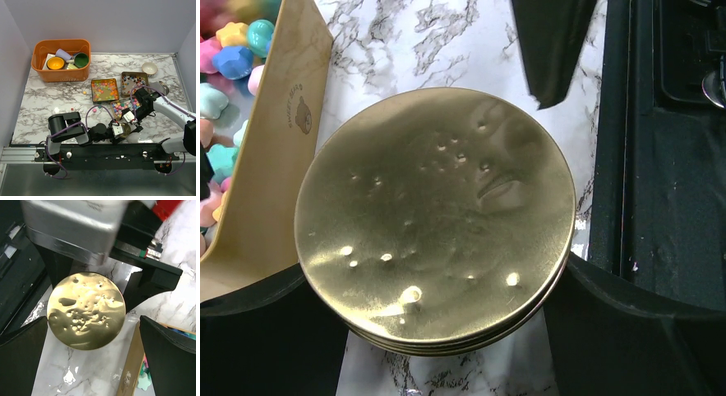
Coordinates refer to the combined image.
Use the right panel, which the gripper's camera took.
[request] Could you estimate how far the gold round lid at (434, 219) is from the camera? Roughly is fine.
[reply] 9 centimetres.
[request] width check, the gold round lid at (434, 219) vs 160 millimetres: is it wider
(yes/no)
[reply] No.
